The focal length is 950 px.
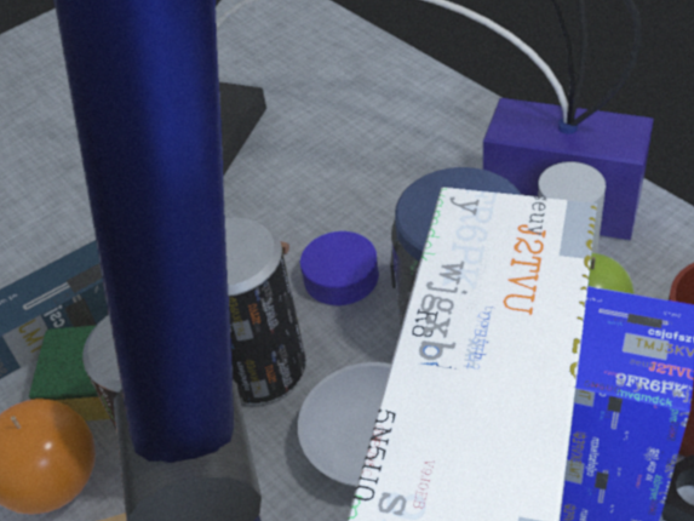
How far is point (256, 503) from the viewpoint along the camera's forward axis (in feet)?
1.28

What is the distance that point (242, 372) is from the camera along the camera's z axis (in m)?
0.63

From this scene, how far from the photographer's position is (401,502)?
0.25m

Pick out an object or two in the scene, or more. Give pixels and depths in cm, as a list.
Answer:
- cylinder [339, 268]: 70.7 cm
- can [261, 314]: 59.2 cm

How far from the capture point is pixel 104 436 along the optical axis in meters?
0.65

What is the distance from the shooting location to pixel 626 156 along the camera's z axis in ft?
2.21

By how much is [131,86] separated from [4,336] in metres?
0.47

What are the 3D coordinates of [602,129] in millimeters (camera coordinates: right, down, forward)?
(187, -96, 695)

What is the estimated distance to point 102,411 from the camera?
654mm

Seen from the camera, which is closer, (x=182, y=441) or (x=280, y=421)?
(x=182, y=441)

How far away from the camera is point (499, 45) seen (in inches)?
83.21

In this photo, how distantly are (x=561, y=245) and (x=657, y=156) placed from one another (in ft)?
5.28

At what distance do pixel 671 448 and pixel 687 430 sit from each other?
139 mm

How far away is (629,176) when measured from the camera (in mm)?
679

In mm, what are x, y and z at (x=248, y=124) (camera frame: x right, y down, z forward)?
(-87, -122, 851)

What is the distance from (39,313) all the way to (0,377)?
0.06 meters
